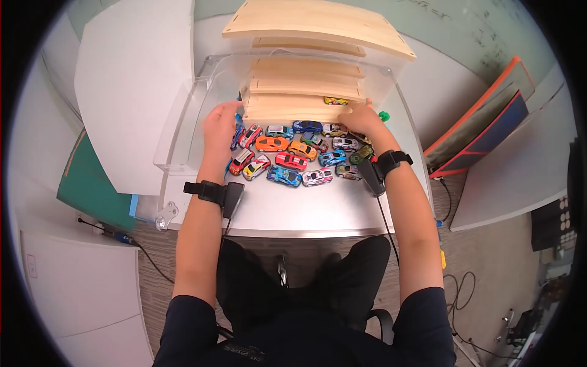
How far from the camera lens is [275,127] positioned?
16.22 inches

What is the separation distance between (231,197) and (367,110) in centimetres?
32.7

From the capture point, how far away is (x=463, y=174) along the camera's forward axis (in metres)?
1.277

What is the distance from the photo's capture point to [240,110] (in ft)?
1.414

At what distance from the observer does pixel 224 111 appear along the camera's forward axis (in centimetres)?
31.7

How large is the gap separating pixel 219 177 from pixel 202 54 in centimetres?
56.9

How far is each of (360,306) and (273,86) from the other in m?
0.681

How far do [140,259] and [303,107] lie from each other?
140.0 cm

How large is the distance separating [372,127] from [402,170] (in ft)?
0.331

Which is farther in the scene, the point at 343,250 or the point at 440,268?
the point at 343,250

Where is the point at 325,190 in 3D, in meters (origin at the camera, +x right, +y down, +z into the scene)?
(0.068, 0.014, 0.406)

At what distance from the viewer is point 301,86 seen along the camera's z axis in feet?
1.397

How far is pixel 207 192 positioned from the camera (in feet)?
1.022

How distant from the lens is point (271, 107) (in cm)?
44.4

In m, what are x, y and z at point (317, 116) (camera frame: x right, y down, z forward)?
(0.057, -0.169, 0.445)

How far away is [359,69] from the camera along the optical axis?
0.415 meters

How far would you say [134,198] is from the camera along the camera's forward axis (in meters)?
0.842

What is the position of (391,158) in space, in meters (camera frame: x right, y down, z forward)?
(0.171, -0.045, 0.299)

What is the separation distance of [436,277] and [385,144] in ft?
0.827
